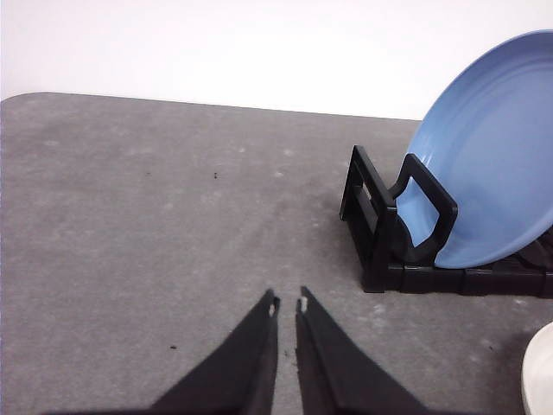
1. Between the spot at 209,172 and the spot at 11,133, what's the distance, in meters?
0.279 m
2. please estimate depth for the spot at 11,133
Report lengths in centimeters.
51.9 cm
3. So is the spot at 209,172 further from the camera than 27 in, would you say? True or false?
False
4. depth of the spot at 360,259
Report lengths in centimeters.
35.0 cm
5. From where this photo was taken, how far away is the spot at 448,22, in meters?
0.660 m
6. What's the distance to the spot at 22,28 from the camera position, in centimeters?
64.3 cm
